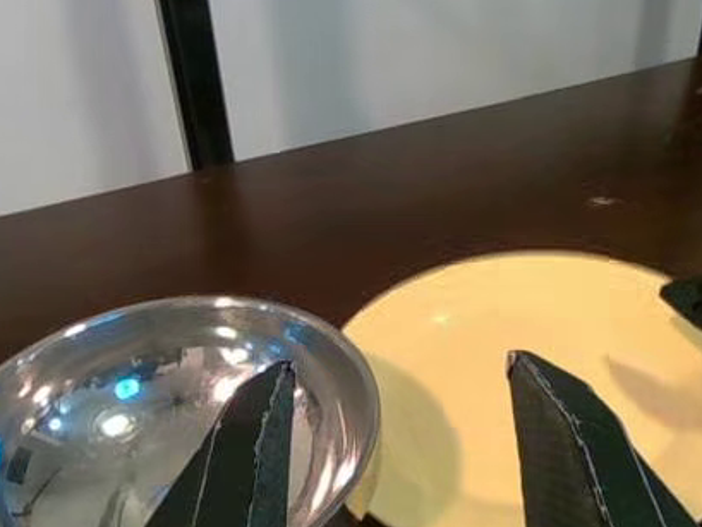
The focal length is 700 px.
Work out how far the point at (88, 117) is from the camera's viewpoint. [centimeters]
84.3

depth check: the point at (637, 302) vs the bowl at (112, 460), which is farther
point at (637, 302)

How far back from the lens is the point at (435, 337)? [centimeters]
39.7

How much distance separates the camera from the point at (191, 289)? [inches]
18.9

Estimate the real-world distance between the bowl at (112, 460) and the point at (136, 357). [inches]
1.8

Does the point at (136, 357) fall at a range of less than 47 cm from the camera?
Yes

